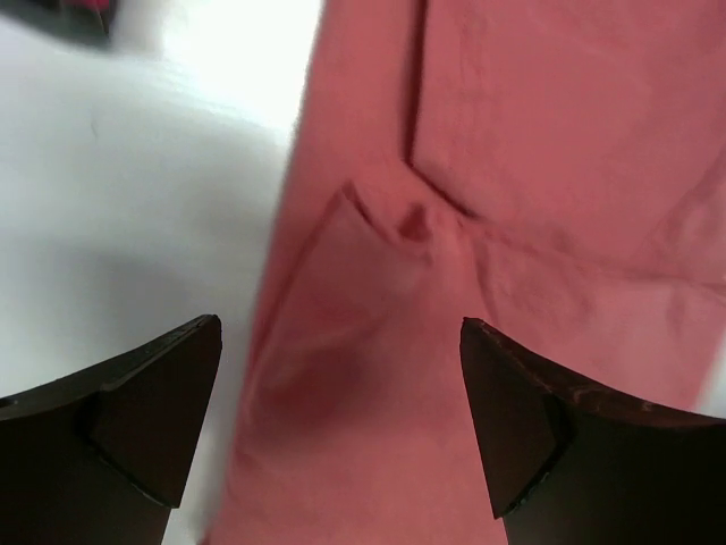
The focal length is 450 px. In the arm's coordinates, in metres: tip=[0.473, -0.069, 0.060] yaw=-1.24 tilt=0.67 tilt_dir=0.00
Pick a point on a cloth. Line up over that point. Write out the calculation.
Cloth: at (507, 161)
Going straight down, the gripper lands at: (318, 291)
Error right in the image: about 0.082 m
Error up in the image: about 0.053 m
Image right, in the arm's axes = (cos(yaw), sin(yaw)) = (cos(-1.24), sin(-1.24)) = (0.325, -0.946)
Image up, in the arm's axes = (-sin(yaw), cos(yaw)) = (0.946, 0.325)
Move = error right * image right + error up * image up = 0.082 * (0.325, -0.946) + 0.053 * (0.946, 0.325) = (0.077, -0.060) m
Target = tip + move = (0.473, -0.069) + (0.077, -0.060) = (0.550, -0.129) m
Distance to move = sqrt(0.077^2 + (-0.060)^2) = 0.098 m
Lined up before moving (within 0.02 m)? 0.098 >= 0.02, so no
